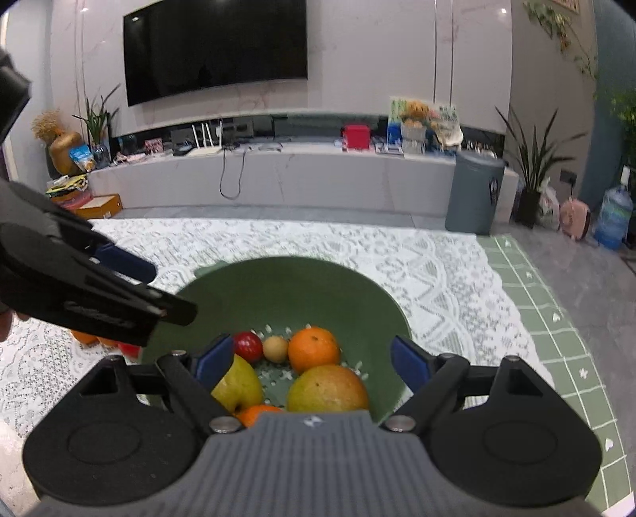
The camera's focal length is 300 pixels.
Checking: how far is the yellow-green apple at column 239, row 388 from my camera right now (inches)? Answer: It's about 7.6 inches away.
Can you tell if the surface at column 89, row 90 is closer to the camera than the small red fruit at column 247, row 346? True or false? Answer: False
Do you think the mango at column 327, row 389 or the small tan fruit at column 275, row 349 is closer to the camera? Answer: The mango, by the look of it.
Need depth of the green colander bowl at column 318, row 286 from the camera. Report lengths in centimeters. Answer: The green colander bowl at column 318, row 286 sits about 28.3 centimeters away.
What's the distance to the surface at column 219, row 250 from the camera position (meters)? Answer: 0.454 meters, roughly.
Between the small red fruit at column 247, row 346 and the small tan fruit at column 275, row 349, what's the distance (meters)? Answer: It's about 0.026 meters.
